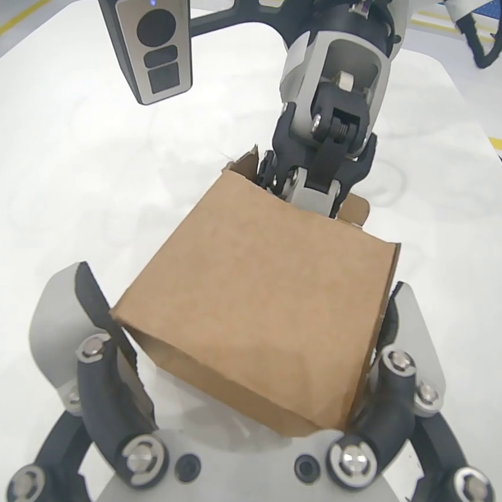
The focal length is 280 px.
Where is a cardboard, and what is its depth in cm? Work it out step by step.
Pixel: (261, 302)
Edge pixels: (172, 233), (374, 346)
Span in the image = √((374 - 172)² + (346 - 233)²) = 231 px
Real span ≈ 8.2 cm
Depth = focal length · real span / span in the image = 280 · 8.2 / 231 = 9.9 cm
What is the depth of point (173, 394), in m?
0.148
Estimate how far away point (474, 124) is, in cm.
33.1
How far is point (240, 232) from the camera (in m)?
0.108
